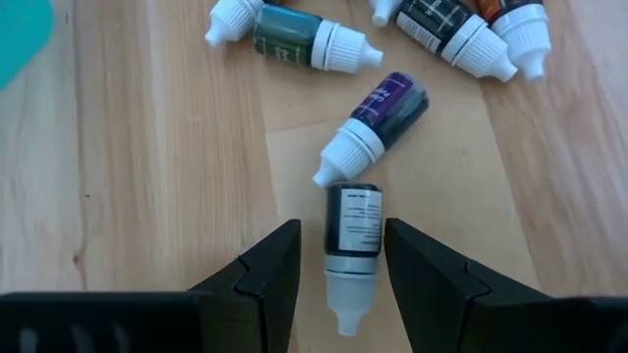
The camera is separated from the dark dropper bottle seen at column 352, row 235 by 4 inches.
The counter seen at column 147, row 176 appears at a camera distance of 5 inches.
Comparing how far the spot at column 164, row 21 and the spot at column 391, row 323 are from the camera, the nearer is the spot at column 391, row 323.
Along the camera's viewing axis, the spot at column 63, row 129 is 5 inches out.
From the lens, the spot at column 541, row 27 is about 4 inches away.
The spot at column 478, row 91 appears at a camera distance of 5 inches.
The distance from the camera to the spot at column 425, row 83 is 5 inches.
